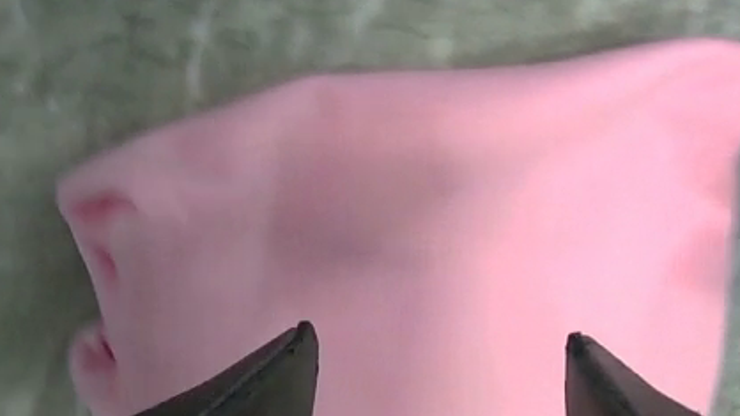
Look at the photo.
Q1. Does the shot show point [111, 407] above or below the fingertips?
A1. below

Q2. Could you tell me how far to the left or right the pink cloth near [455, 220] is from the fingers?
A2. right by 0.002 m

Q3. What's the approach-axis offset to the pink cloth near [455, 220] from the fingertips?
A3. about 0.060 m

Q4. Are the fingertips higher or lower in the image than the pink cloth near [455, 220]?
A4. lower

